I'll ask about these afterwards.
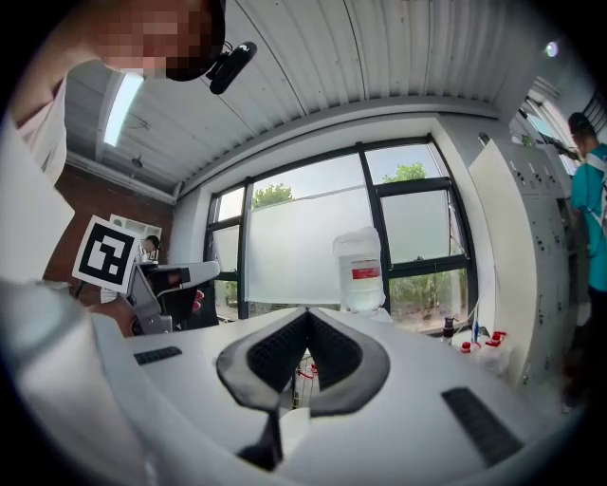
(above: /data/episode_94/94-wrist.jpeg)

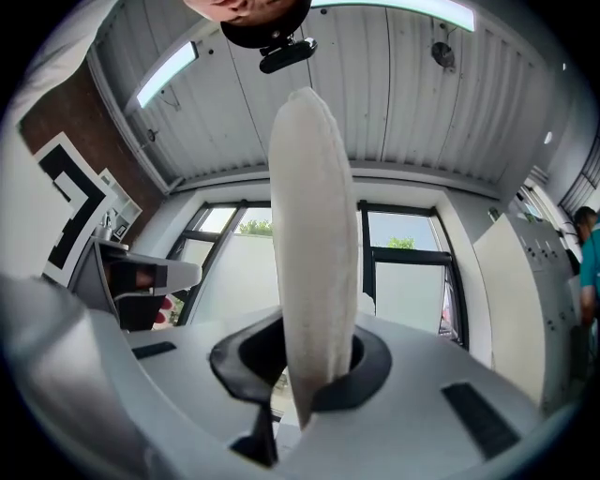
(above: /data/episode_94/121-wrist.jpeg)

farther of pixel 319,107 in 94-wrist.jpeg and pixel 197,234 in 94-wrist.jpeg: pixel 197,234 in 94-wrist.jpeg
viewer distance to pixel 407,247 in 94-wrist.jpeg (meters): 1.2
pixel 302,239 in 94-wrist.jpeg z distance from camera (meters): 1.6
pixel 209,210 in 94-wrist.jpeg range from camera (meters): 2.3
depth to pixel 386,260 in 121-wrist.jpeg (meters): 1.2
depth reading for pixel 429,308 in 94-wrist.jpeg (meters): 1.1
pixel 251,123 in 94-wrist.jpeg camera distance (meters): 1.4
